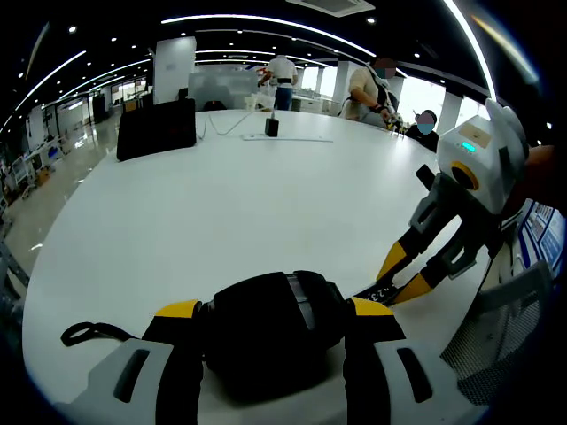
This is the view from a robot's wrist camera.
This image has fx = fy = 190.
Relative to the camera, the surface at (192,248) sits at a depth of 197mm.
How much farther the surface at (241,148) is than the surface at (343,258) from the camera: 235mm.
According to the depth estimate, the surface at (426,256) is 224mm from the camera.
